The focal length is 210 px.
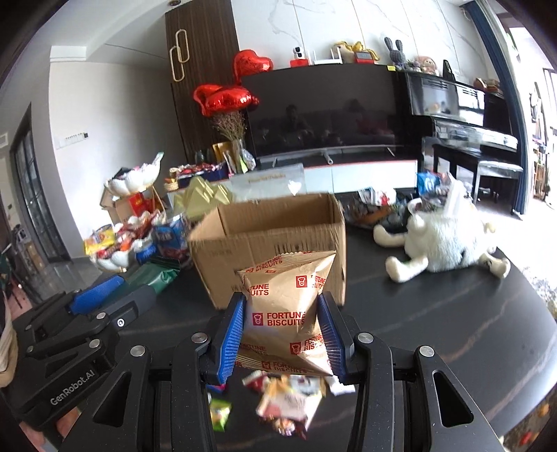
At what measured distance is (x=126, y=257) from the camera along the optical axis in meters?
0.43

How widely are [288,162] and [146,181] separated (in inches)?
47.54

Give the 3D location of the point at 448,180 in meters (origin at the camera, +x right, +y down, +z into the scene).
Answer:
(0.475, -0.167, 0.458)

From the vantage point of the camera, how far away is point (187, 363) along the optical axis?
0.201 feet

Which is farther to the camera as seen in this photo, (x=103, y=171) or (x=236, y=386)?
(x=103, y=171)

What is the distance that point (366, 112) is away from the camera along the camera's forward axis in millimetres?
1381

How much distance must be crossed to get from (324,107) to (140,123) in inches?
103.13

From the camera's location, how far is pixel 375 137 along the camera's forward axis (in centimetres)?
148.9

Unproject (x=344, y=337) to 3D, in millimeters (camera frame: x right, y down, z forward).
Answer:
(25, 40, 78)

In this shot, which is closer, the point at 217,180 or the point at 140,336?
the point at 140,336

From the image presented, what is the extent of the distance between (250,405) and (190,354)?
23.0 cm

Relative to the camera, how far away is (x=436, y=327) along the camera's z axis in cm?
25.4

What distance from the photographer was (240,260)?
299 mm

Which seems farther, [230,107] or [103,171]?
[103,171]

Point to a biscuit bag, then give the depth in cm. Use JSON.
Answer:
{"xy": [285, 313], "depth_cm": 10.5}

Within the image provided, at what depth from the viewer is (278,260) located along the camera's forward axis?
0.439 ft

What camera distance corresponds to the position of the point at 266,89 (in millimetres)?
1339

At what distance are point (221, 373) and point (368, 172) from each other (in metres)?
1.52
